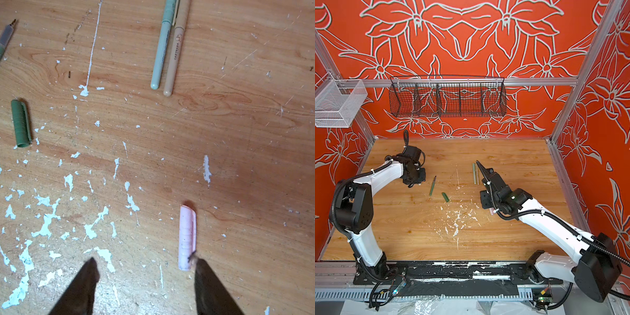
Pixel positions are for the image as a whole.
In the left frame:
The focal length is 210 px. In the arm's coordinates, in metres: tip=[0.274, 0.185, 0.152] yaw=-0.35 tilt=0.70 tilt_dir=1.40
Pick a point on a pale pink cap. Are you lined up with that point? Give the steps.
Pale pink cap: at (188, 238)
Going straight down, the gripper lands at: (162, 230)
Offset right in the image ≈ 0.027 m
Offset up in the image ≈ -0.005 m
Image right, in the arm's axes = (cos(yaw), sin(yaw)) = (cos(-0.35), sin(-0.35)) = (0.939, -0.343)
Image up, in the arm's axes = (-sin(yaw), cos(yaw)) = (0.343, 0.939)
Move = offset right × image right + offset up × image up = 0.027 × (0.939, -0.343) + (-0.005) × (0.343, 0.939) = (0.024, -0.014) m
New position = tip + move = (0.274, 0.185) + (0.024, -0.014) = (0.298, 0.171) m
Distance to move = √(0.024² + (-0.014)²) = 0.028 m
Lined up (within 0.02 m)? 0.028 ≥ 0.02, so no
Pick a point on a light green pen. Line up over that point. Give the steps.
Light green pen: at (164, 34)
Going straight down, the gripper lands at: (162, 230)
Offset right in the image ≈ 0.009 m
Offset up in the image ≈ 0.215 m
Image right, in the arm's axes = (cos(yaw), sin(yaw)) = (cos(-0.35), sin(-0.35)) = (0.939, -0.343)
Image up, in the arm's axes = (-sin(yaw), cos(yaw)) = (0.343, 0.939)
Move = offset right × image right + offset up × image up = 0.009 × (0.939, -0.343) + 0.215 × (0.343, 0.939) = (0.082, 0.199) m
New position = tip + move = (0.274, 0.185) + (0.082, 0.199) = (0.356, 0.384) m
Distance to move = √(0.082² + 0.199²) = 0.215 m
Lined up before the move (within 0.02 m)? 0.215 ≥ 0.02, so no
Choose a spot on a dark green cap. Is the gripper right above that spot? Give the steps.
Dark green cap: at (21, 124)
Going straight down, the gripper lands at: (162, 230)
Offset right in the image ≈ -0.169 m
Offset up in the image ≈ 0.117 m
Image right, in the arm's axes = (cos(yaw), sin(yaw)) = (cos(-0.35), sin(-0.35)) = (0.939, -0.343)
Image up, in the arm's axes = (-sin(yaw), cos(yaw)) = (0.343, 0.939)
Move = offset right × image right + offset up × image up = -0.169 × (0.939, -0.343) + 0.117 × (0.343, 0.939) = (-0.119, 0.168) m
New position = tip + move = (0.274, 0.185) + (-0.119, 0.168) = (0.155, 0.353) m
Distance to move = √((-0.119)² + 0.168²) = 0.206 m
Lined up (within 0.02 m)? 0.206 ≥ 0.02, so no
